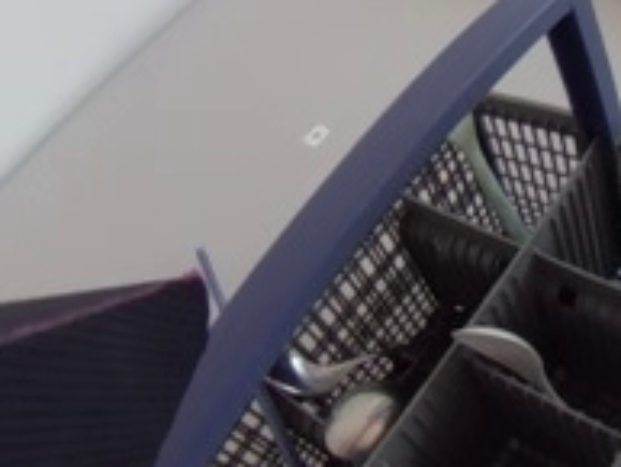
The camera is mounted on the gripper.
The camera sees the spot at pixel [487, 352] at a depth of 26 centimetres.
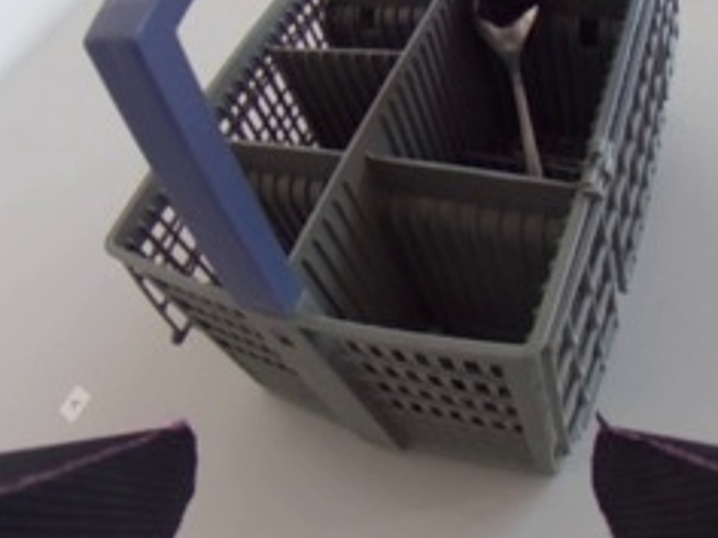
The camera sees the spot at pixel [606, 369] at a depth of 27 centimetres.
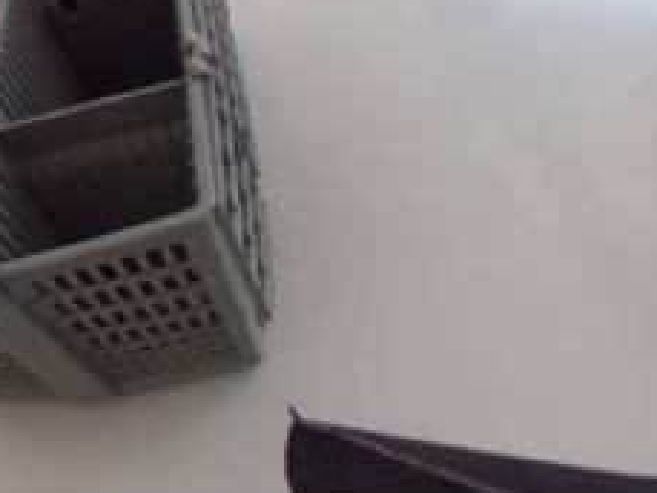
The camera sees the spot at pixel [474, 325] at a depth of 27 centimetres.
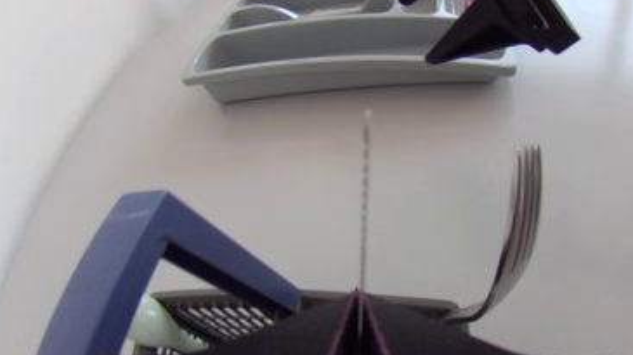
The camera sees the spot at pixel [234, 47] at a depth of 47 centimetres.
